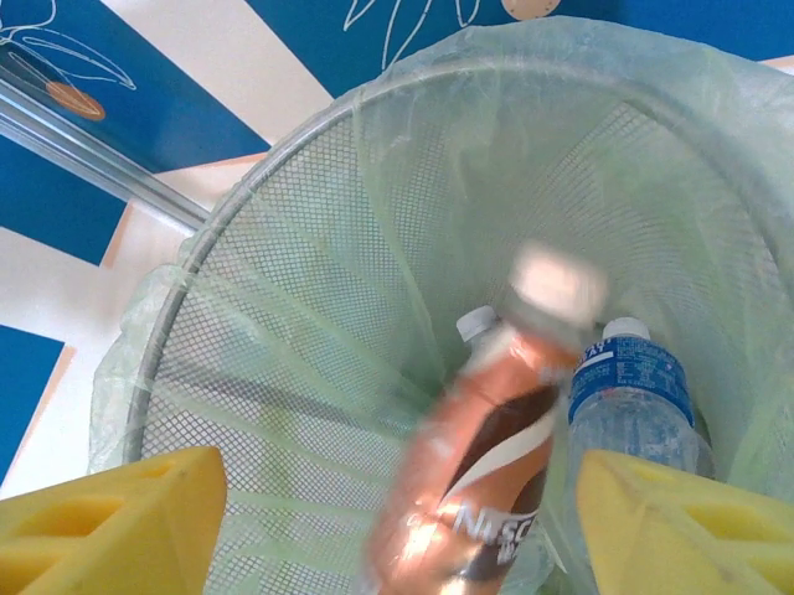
<question>Would taping a card over the left half of the image leave the loose liner seen at 695,112 mostly uncovered?
[A] no
[B] yes</question>
<answer>B</answer>
<question>A hand reaching in from which edge of the photo is less likely to knock the loose liner seen at 695,112, right or left?
[A] left
[B] right</question>
<answer>A</answer>
